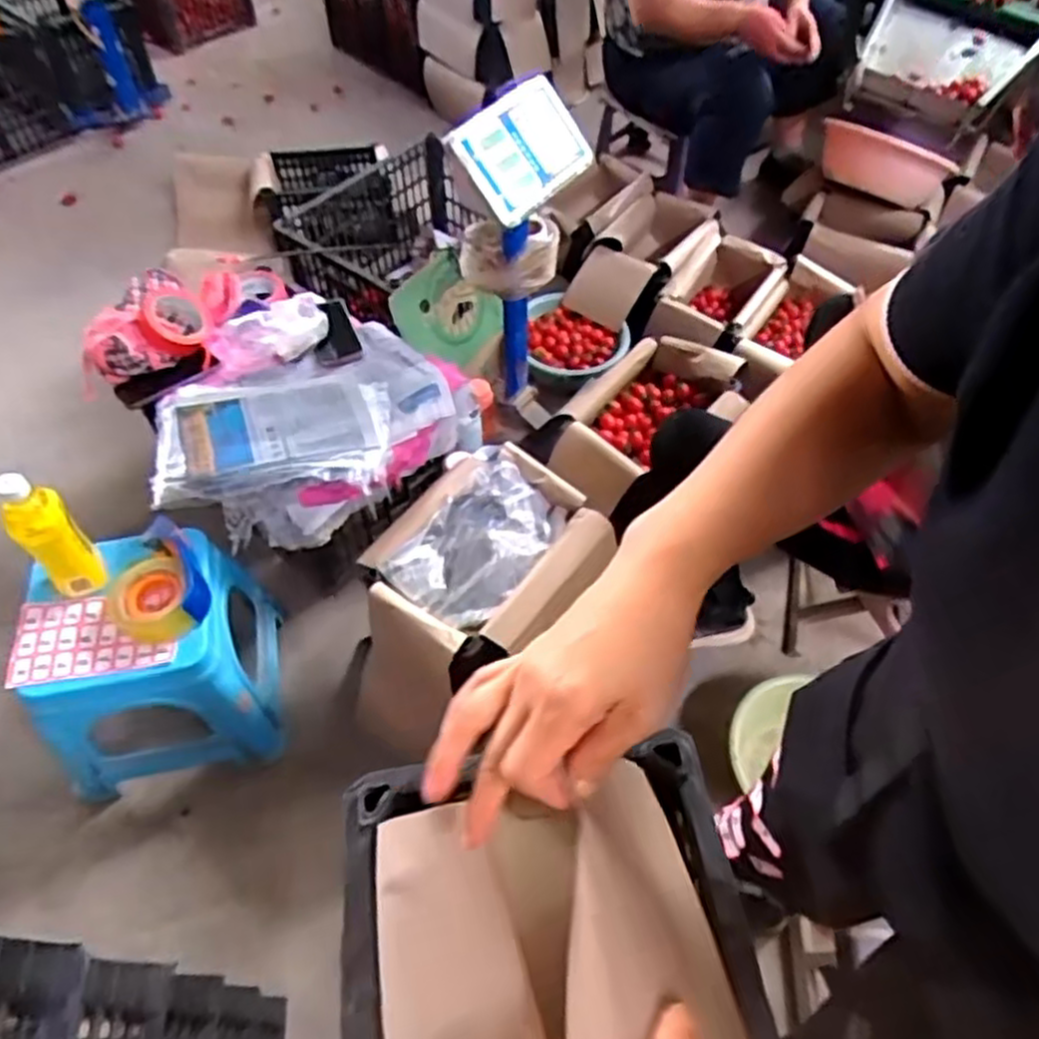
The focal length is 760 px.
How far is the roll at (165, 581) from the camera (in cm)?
102.3
